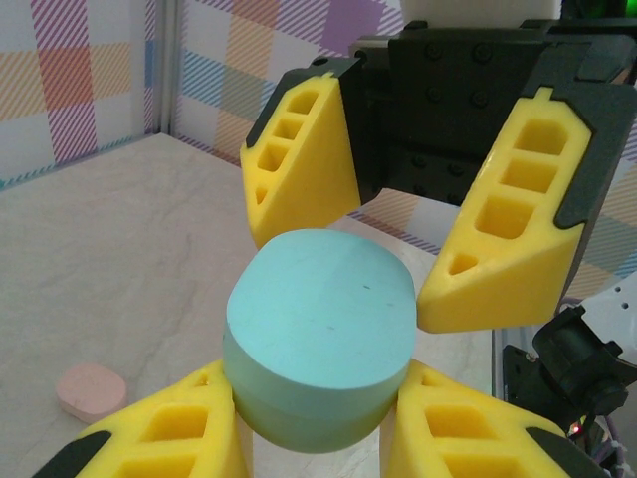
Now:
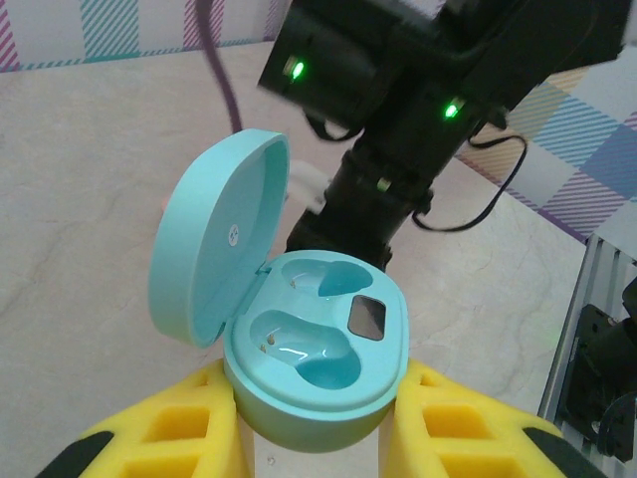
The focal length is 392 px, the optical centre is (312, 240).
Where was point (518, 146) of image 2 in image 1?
[411, 200]
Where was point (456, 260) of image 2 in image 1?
hidden
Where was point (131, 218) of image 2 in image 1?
[20, 412]
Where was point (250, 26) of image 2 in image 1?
[127, 124]
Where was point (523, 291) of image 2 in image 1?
[449, 351]
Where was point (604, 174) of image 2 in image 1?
hidden
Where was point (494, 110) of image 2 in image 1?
moved
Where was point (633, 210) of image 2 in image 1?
hidden
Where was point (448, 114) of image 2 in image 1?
hidden
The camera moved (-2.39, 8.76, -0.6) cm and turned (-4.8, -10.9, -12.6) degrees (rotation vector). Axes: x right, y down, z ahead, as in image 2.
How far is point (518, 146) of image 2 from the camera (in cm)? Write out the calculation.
In image 1: (411, 200)
Lens distortion: small
Without the rotation = (411, 200) rotated by (4.8, 10.9, 12.6) degrees = (507, 196)
Parallax in y = 196 - 146 = 50 px
Pixels from centre = 196 - 240 = -44 px
Depth = (focal length × move down - pixels from centre × move ahead) / parallax = (392 × 8.76 - (-44) × (-0.6)) / 50 = (3433.92 - 26.4) / 50 = 3407.52 / 50 = 68.2 cm
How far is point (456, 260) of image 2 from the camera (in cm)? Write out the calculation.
In image 1: hidden, so can't triangulate
Depth ≈ 49.9 cm
